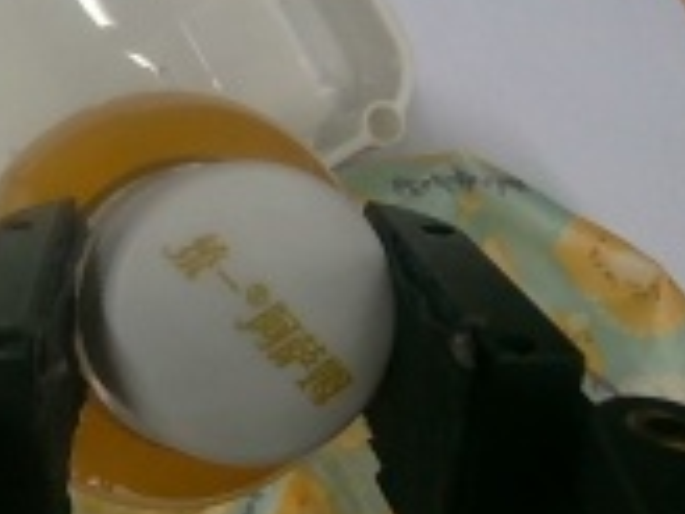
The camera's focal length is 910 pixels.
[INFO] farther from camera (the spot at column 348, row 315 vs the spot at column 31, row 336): The spot at column 348, row 315
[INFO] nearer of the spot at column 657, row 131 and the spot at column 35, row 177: The spot at column 35, row 177
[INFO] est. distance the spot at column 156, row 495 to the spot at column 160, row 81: 23 centimetres
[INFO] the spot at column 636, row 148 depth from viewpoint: 41 centimetres
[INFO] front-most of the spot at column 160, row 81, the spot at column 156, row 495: The spot at column 156, row 495
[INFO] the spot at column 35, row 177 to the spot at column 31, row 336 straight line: 6 centimetres
